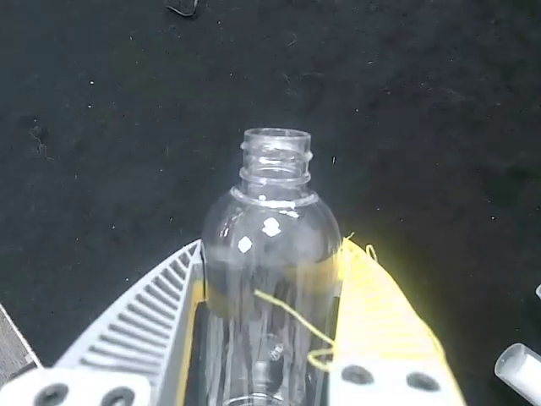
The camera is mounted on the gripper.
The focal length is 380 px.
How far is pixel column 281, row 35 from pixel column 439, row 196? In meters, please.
Taking depth into account, pixel column 281, row 35 and pixel column 439, row 196 are 0.118 meters apart.
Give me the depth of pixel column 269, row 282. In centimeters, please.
In camera coordinates, pixel column 269, row 282 has a depth of 10.7 centimeters.
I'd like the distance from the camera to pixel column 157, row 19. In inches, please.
Looking through the camera, pixel column 157, row 19 is about 8.2 inches away.
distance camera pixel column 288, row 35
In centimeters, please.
The z-distance from the camera to pixel column 288, row 35 is 20.4 centimeters.
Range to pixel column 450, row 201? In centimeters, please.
The range from the camera to pixel column 450, row 201 is 19.7 centimeters.
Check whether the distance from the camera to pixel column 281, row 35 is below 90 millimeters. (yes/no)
no
